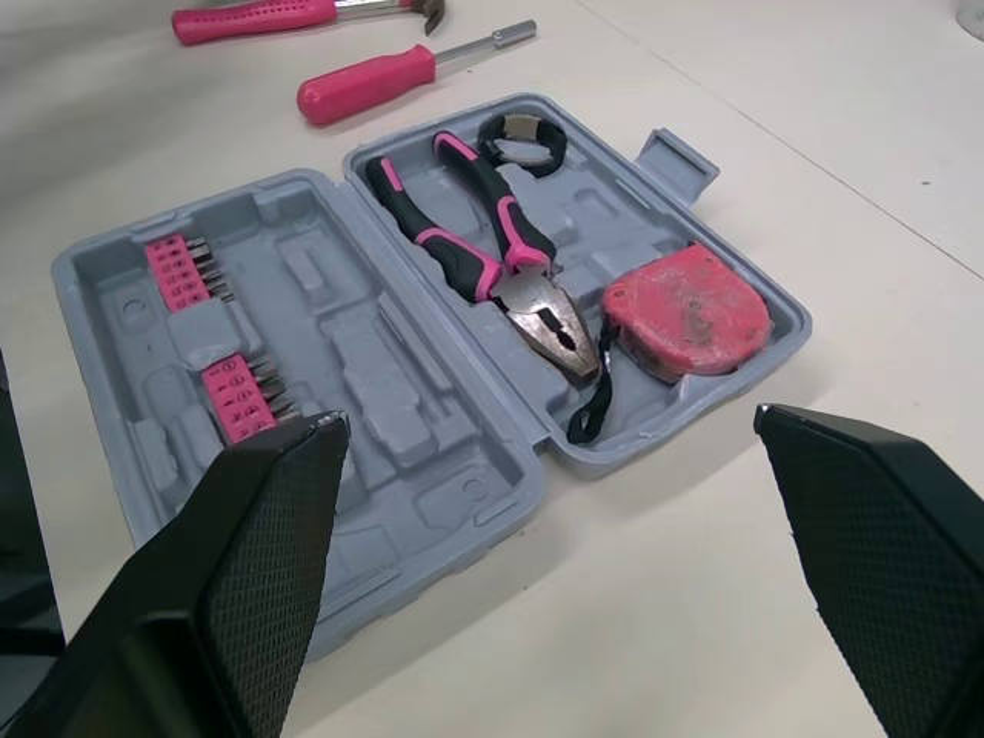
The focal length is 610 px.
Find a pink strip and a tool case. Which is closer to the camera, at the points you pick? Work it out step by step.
Pink strip: pixel (489, 268), depth ≈ 25.0 cm
Tool case: pixel (452, 406), depth ≈ 22.3 cm
Comparison: 22.3 < 25.0
Closer to the camera: tool case
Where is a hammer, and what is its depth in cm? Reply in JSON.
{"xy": [189, 26], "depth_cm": 39.7}
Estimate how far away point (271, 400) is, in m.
0.222
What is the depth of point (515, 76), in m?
0.396
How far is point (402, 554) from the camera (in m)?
0.197
